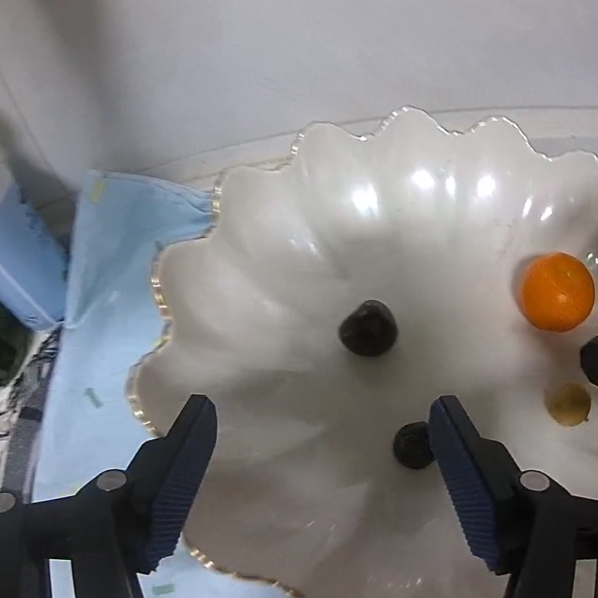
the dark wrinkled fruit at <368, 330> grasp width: 1in
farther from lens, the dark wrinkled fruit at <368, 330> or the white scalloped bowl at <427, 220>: the white scalloped bowl
